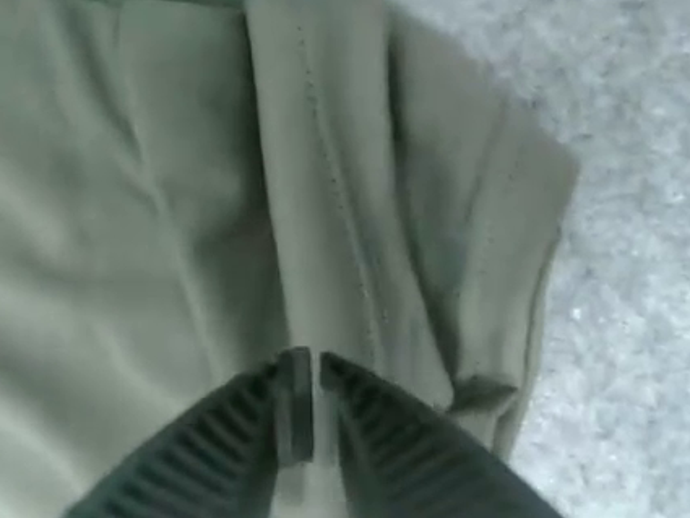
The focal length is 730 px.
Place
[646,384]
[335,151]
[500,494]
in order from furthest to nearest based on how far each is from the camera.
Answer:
[646,384] → [335,151] → [500,494]

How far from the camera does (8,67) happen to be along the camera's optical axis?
0.145m

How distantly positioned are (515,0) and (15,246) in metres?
0.115

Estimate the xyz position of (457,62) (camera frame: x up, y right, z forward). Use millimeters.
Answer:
(40, 23, 148)

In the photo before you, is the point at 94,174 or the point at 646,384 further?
the point at 646,384

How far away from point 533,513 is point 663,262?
93 mm

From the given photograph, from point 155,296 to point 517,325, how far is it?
0.077 meters

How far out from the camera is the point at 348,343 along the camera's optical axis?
0.151 metres

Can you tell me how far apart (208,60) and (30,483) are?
10.3 cm

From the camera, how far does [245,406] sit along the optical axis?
0.114 m

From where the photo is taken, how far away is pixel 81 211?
0.153 meters

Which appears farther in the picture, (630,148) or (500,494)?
(630,148)

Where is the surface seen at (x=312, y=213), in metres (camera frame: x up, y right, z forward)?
(0.009, -0.006, 0.145)

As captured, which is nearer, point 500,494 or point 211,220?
point 500,494

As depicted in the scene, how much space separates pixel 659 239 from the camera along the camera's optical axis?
16.1 centimetres

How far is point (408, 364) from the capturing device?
0.511ft

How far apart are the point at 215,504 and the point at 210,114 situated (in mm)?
78

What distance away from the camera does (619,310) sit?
0.168 meters

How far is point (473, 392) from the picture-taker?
6.27 inches

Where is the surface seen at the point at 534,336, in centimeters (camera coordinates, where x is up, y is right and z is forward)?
(-1.7, 4.1, 15.9)

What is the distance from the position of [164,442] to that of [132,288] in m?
0.059

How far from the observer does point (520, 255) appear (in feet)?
0.494

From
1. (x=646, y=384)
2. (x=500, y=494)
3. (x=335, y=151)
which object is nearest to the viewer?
(x=500, y=494)
